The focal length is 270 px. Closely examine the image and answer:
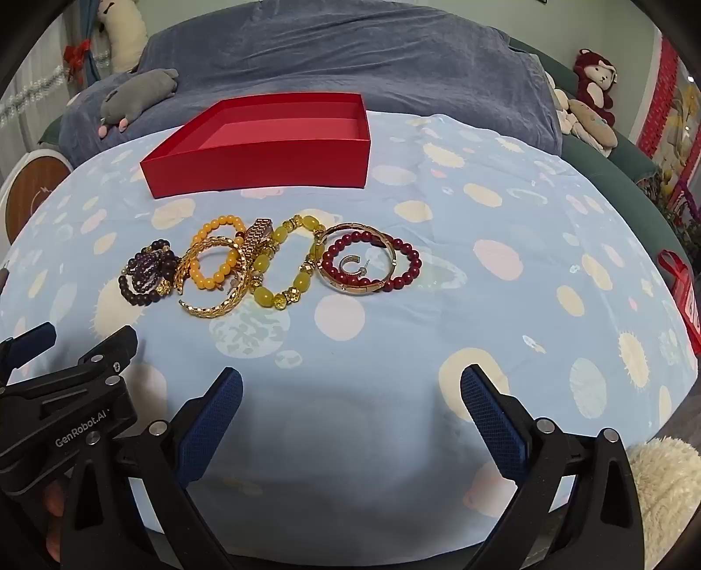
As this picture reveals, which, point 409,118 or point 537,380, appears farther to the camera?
point 409,118

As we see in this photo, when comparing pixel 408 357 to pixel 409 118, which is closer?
pixel 408 357

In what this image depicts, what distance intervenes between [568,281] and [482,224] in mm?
102

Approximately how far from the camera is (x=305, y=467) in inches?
4.29

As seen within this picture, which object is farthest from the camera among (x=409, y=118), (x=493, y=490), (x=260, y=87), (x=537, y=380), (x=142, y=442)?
(x=260, y=87)

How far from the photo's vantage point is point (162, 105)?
0.70m

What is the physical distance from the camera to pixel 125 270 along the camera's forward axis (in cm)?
16.9

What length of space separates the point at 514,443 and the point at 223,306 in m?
0.16

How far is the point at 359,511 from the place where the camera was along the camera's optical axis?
97 millimetres

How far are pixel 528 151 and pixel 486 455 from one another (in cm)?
56.6

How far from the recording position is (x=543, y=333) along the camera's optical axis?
160 millimetres

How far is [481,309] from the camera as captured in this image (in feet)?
0.56

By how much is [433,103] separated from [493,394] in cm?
100.7

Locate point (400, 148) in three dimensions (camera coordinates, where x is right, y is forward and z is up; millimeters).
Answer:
(63, 316, 192)

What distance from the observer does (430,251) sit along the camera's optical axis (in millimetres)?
200

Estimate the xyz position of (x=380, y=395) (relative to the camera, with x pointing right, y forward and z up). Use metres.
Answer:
(0.015, 0.134, -0.052)

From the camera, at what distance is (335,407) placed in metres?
0.13

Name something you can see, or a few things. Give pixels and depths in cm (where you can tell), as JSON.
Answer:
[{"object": "blue spotted cloth", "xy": [503, 307], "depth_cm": 17.2}, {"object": "dark bead bracelet", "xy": [131, 295]}, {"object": "red bead bracelet", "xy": [415, 264]}, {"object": "orange bead bracelet", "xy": [210, 280]}, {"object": "gold chain bangle", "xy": [213, 312]}, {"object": "yellow-green bead bracelet", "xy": [280, 252]}]
